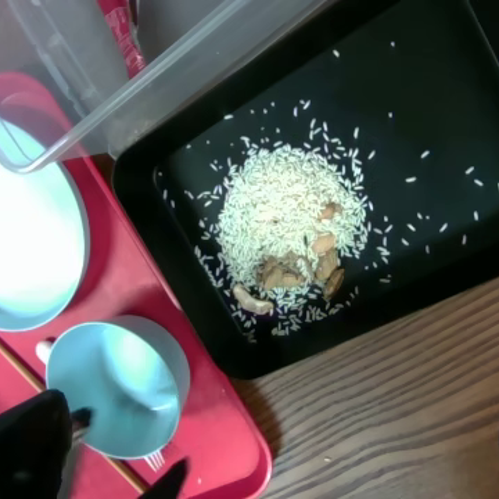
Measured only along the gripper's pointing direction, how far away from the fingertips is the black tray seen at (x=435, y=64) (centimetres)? Approximately 23.4 cm.
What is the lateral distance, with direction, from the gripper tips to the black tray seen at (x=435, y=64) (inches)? Right by 3.7 in.
